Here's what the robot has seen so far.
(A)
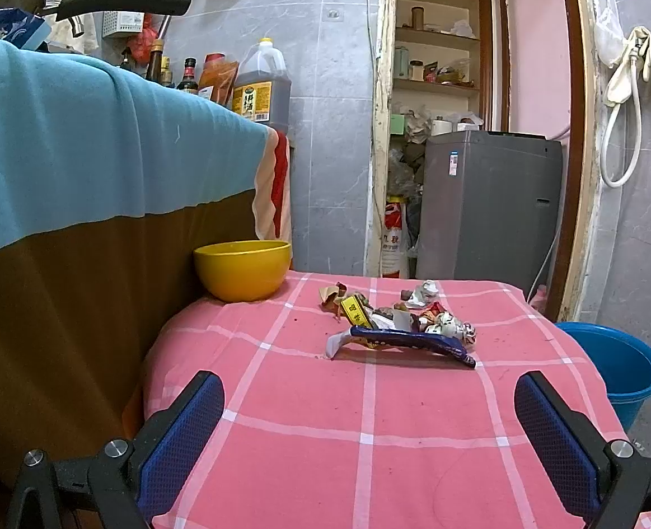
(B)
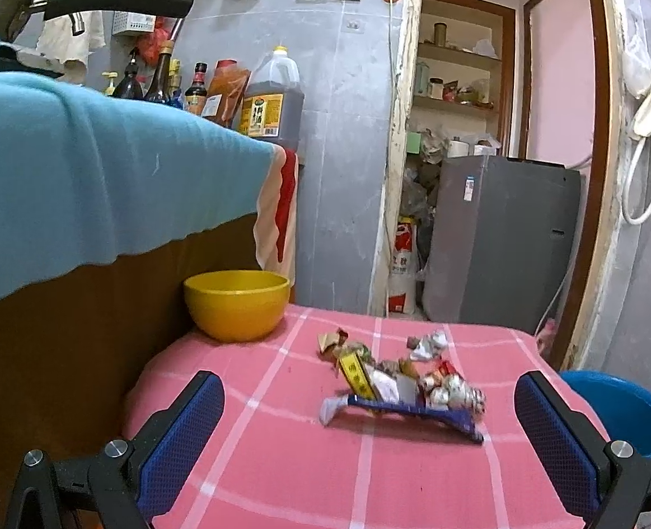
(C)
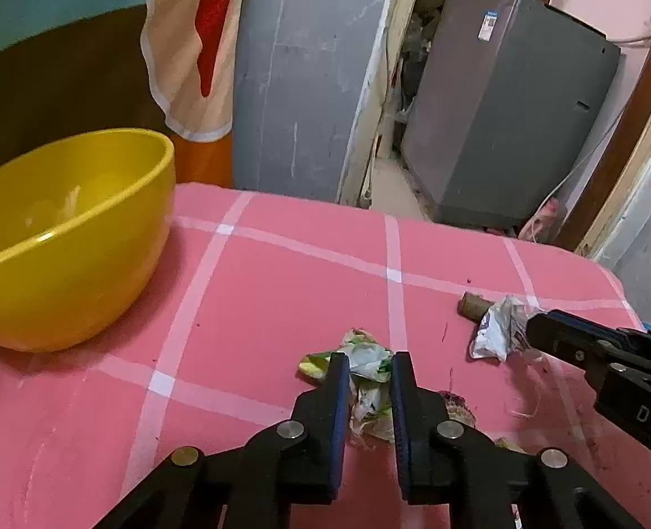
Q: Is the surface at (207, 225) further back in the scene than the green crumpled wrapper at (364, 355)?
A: Yes.
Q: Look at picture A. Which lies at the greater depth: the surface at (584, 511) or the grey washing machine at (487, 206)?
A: The grey washing machine at (487, 206) is more distant.
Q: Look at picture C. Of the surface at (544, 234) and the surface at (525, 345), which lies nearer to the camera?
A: Looks like the surface at (525, 345).
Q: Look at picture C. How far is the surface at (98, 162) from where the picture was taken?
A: Approximately 0.169m.
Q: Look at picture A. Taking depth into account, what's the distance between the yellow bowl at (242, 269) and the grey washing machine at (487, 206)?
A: About 1.114m.
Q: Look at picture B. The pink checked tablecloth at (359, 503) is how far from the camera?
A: The camera is 0.191m from the pink checked tablecloth at (359, 503).
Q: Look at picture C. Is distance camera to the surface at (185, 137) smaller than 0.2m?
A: No.
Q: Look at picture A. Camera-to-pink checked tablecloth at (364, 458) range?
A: It's about 0.203m away.
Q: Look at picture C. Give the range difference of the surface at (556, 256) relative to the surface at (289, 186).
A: Looks like -0.387m.
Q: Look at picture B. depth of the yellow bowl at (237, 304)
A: Its depth is about 0.359m.
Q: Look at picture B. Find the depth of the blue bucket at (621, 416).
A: Estimated at 0.405m.
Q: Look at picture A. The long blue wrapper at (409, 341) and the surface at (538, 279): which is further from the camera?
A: Looks like the surface at (538, 279).
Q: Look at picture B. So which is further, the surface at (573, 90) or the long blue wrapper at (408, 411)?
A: The surface at (573, 90) is further away.
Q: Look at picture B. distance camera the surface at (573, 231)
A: That's 1.140m.
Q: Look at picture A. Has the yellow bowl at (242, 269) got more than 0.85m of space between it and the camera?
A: No.
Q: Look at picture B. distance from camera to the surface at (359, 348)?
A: That's 0.364m.
